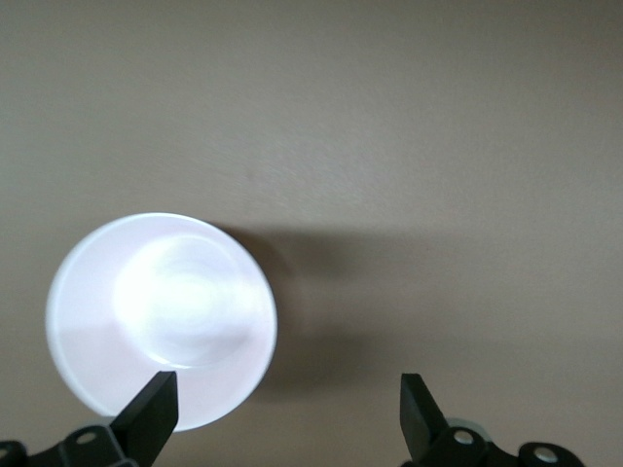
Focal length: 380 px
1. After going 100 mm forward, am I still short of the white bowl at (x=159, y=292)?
No
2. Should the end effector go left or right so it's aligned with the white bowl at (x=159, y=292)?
Left
